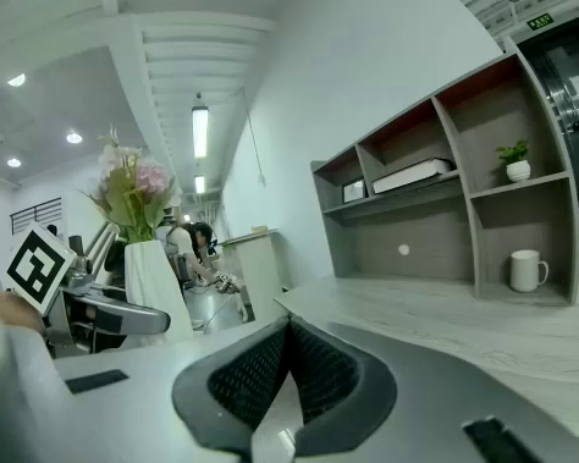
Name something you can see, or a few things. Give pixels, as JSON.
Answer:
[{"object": "vase", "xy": [150, 285]}, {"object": "tabletop", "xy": [474, 321]}]

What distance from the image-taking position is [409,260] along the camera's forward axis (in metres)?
0.652

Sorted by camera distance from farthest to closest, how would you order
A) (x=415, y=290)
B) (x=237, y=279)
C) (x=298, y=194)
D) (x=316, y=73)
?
(x=237, y=279) → (x=298, y=194) → (x=316, y=73) → (x=415, y=290)

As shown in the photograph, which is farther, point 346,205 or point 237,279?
point 237,279

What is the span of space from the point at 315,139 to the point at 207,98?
1813 mm

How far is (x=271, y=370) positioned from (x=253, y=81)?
227.4 centimetres

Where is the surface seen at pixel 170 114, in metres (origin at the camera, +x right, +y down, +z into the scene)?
(-1.558, -1.526, 1.917)

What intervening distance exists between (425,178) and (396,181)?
3.50 inches

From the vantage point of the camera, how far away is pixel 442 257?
52.9 centimetres

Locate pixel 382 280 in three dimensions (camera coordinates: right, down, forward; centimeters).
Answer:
(38.9, 20.5, 70.9)

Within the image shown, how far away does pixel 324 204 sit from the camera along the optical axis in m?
0.897

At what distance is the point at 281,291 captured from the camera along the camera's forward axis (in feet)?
4.976

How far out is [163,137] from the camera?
2.210 metres

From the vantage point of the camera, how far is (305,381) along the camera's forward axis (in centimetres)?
8.6

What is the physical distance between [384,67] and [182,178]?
3934 millimetres

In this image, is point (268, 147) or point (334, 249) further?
point (268, 147)

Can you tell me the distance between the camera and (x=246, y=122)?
1.996m

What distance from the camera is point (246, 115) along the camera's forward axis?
6.409 ft
